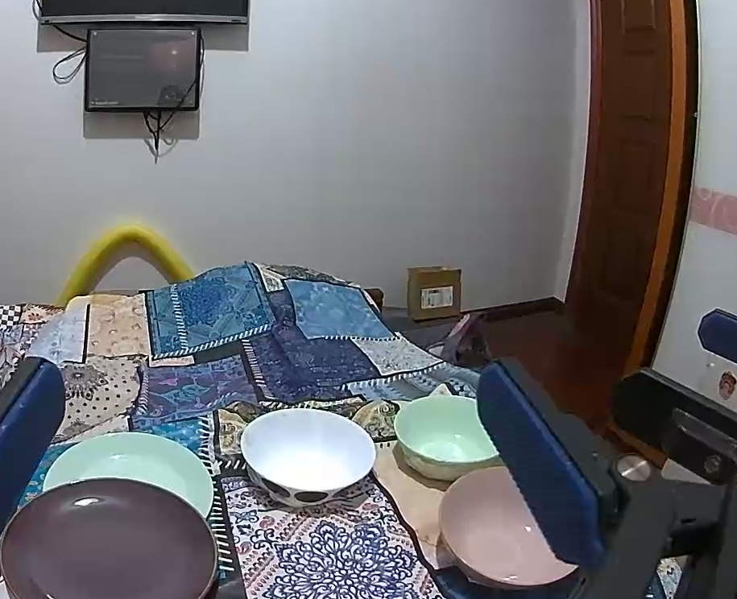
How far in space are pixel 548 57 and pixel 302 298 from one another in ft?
6.265

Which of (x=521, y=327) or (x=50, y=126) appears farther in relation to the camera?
(x=521, y=327)

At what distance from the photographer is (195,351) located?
92.2 centimetres

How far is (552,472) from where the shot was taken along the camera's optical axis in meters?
0.088

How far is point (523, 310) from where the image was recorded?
2571 mm

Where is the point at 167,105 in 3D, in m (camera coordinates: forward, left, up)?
(1.453, 0.660, 0.639)

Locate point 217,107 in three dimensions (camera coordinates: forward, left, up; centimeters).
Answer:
(159.3, 52.2, 67.6)

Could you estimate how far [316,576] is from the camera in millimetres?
404

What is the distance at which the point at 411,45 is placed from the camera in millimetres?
1812

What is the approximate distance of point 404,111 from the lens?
1902 mm

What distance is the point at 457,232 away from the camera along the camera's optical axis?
222.4 cm

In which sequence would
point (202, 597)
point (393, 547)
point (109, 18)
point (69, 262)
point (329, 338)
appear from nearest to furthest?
point (202, 597)
point (393, 547)
point (329, 338)
point (109, 18)
point (69, 262)

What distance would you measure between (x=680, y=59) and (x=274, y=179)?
1.473 metres

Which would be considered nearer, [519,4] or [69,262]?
[69,262]

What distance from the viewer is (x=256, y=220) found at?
1.805 metres

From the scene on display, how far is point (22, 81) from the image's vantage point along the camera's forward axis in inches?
49.55

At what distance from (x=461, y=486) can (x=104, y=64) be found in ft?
5.173

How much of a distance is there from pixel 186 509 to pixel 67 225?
4.838ft

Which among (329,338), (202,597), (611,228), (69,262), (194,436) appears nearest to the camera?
(202,597)

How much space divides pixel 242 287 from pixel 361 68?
1161 mm

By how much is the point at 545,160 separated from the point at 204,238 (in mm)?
1678

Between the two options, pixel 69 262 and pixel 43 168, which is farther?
pixel 69 262

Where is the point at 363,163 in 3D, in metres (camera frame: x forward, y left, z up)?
(1.907, 0.012, 0.532)
